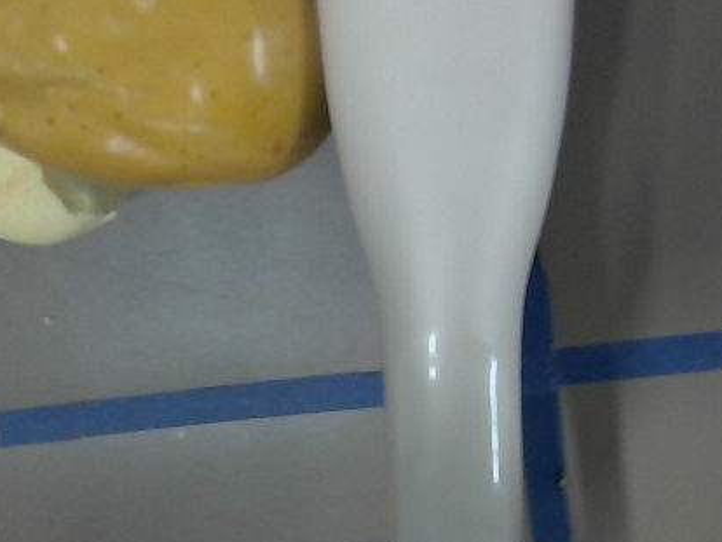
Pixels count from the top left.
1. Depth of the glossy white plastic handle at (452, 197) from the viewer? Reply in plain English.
The distance from the camera to the glossy white plastic handle at (452, 197) is 0.121 m.
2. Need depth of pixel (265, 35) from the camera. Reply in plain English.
From the lens, pixel (265, 35) is about 0.129 m away.
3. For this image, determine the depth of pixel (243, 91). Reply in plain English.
The depth of pixel (243, 91) is 0.128 m.
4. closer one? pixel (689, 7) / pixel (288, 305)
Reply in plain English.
Of pixel (288, 305) and pixel (689, 7), the one nearer the lens is pixel (689, 7).
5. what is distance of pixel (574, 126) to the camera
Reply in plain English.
The camera sees pixel (574, 126) at a depth of 0.170 m.
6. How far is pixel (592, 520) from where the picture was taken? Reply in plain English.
Pixel (592, 520) lies at roughly 0.200 m from the camera.
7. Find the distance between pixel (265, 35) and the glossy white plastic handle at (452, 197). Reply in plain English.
As the crow flies, pixel (265, 35) to the glossy white plastic handle at (452, 197) is 0.039 m.
